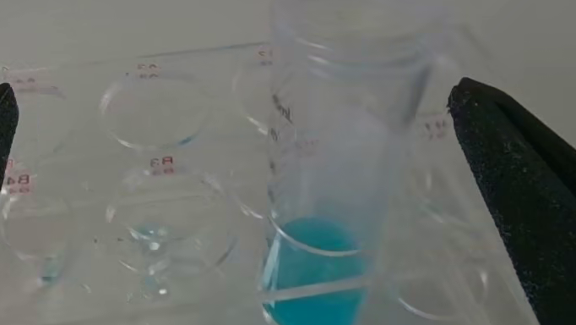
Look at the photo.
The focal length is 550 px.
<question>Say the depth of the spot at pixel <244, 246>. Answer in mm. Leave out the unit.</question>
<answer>213</answer>
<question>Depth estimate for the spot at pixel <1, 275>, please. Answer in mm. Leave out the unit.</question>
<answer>189</answer>
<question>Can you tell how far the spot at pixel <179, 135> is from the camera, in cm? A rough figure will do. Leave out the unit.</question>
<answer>24</answer>
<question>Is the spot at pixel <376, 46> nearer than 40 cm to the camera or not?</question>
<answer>Yes</answer>
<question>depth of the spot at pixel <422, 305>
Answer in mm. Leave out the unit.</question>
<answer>208</answer>
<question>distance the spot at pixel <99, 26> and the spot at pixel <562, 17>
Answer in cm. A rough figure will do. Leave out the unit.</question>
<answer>26</answer>
